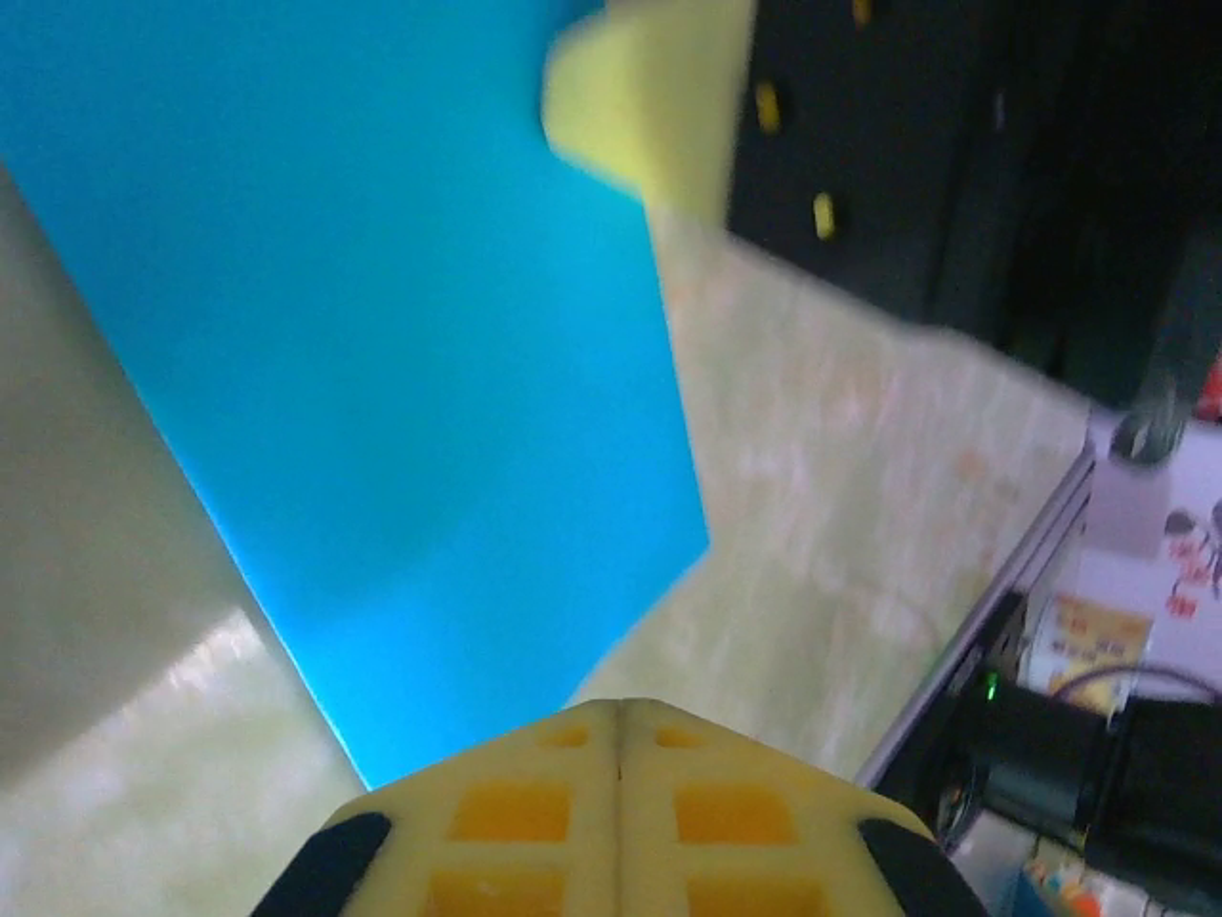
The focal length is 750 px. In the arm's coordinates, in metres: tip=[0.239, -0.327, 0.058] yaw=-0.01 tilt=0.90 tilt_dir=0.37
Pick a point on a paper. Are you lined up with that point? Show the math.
Paper: at (384, 383)
Spot straight below the gripper: (413, 597)
Error right in the picture ≈ -0.004 m
Error up in the picture ≈ 0.036 m
Picture right, in the arm's axes = (cos(yaw), sin(yaw)) = (cos(-0.01), sin(-0.01)) = (1.000, -0.010)
Picture up, in the arm's axes = (-sin(yaw), cos(yaw)) = (0.010, 1.000)
Move = error right × picture right + error up × picture up = -0.004 × (1.000, -0.010) + 0.036 × (0.010, 1.000) = (-0.004, 0.036) m
Target = tip + move = (0.239, -0.327) + (-0.004, 0.036) = (0.235, -0.291) m
Distance to move = √((-0.004)² + 0.036²) = 0.036 m
Lined up (within 0.02 m)? 0.036 ≥ 0.02, so no
